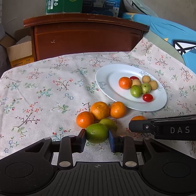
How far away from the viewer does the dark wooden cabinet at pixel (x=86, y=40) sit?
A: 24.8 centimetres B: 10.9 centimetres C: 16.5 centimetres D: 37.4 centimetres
D
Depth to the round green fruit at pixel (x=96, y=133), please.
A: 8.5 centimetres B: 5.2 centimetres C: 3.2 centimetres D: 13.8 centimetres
D
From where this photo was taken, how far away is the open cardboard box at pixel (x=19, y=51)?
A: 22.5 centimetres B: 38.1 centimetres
B
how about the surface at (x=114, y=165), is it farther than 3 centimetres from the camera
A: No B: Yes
B
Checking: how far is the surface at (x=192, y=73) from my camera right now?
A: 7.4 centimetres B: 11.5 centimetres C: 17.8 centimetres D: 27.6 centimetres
D
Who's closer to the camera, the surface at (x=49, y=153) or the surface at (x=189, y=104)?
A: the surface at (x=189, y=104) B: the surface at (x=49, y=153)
B
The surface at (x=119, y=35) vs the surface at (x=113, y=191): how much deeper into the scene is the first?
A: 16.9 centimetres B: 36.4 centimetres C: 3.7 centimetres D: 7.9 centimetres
B
